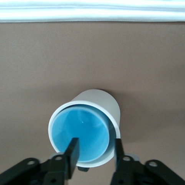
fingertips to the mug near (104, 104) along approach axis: 0.024 meters
